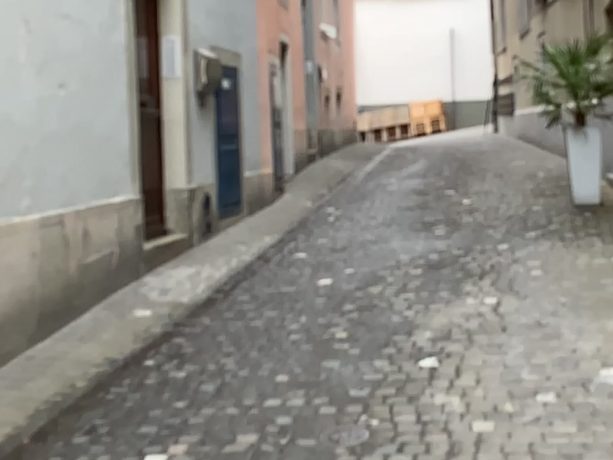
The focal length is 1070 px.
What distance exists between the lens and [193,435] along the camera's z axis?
4117mm

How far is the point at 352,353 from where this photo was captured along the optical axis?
5.04 metres

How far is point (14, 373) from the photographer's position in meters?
4.98

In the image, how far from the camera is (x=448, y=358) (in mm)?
4845
